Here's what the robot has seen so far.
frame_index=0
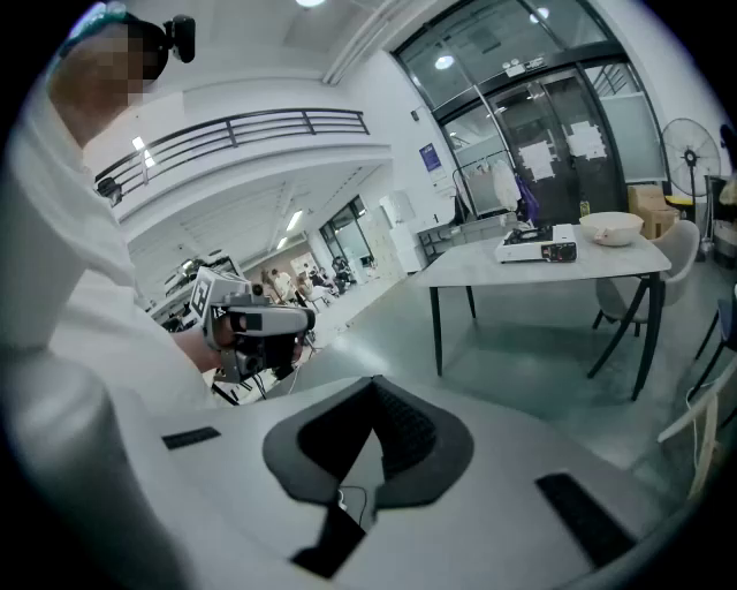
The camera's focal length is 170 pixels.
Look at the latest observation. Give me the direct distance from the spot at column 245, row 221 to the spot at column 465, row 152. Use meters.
Roughly 4.4 m.
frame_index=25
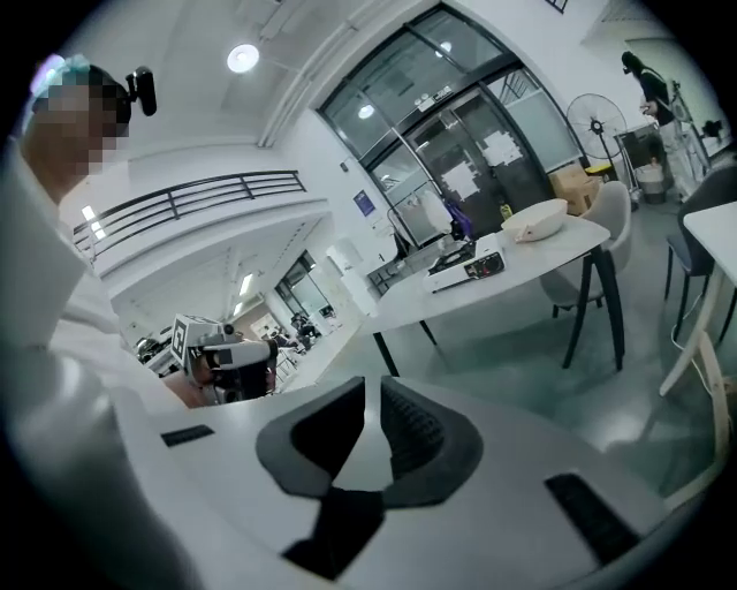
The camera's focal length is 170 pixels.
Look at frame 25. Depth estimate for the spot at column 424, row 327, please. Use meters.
Roughly 1.4 m.
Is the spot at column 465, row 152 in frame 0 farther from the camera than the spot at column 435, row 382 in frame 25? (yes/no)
Yes.
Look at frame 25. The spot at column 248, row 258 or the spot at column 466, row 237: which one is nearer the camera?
The spot at column 466, row 237.
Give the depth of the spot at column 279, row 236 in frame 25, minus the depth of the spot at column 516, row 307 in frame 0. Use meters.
2.2 m.
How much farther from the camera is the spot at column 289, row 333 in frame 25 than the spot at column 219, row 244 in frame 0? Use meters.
1.8 m.
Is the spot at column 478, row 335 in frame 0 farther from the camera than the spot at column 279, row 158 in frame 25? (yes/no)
No.
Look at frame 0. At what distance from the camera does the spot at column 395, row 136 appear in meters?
Roughly 2.5 m.
